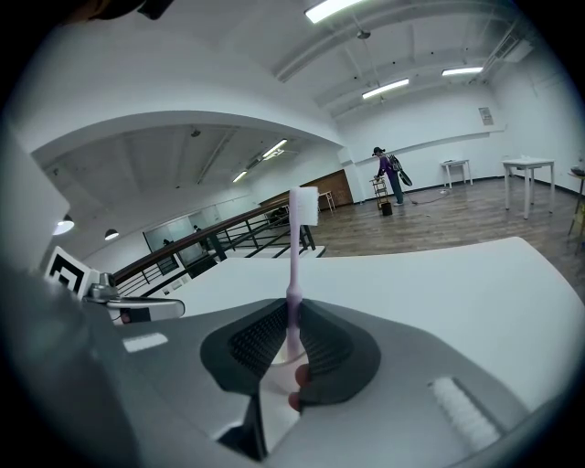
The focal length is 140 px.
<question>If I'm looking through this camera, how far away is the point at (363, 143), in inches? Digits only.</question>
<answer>148.5</answer>
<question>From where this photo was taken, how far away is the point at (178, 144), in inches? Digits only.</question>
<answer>105.0</answer>
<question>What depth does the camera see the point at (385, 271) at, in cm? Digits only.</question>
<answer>25.6</answer>
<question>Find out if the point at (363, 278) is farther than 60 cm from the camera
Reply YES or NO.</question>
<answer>NO.</answer>
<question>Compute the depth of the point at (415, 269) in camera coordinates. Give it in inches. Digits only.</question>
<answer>8.6</answer>
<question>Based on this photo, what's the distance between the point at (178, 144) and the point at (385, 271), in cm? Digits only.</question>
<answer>478.3</answer>
